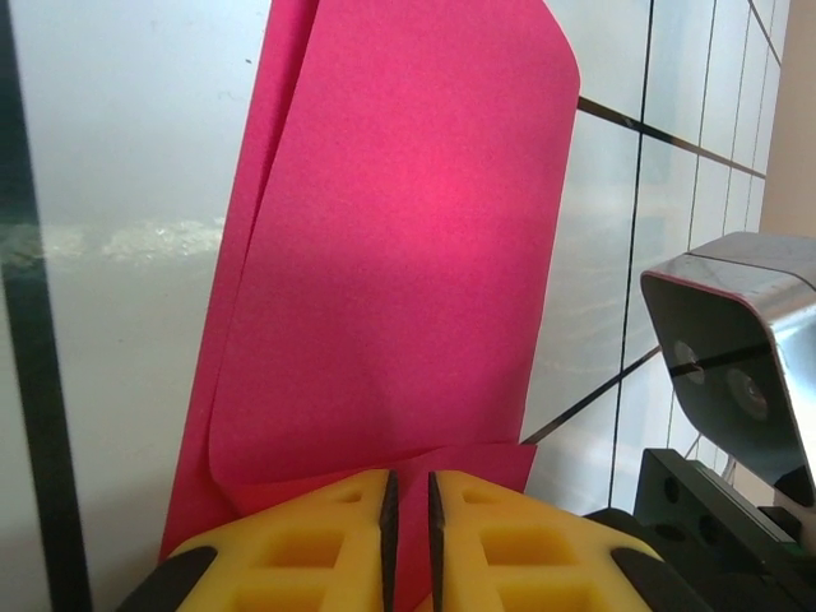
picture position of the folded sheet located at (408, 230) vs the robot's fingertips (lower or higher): higher
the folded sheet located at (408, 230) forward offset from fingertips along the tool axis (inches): 1.0
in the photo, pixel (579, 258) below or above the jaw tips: above
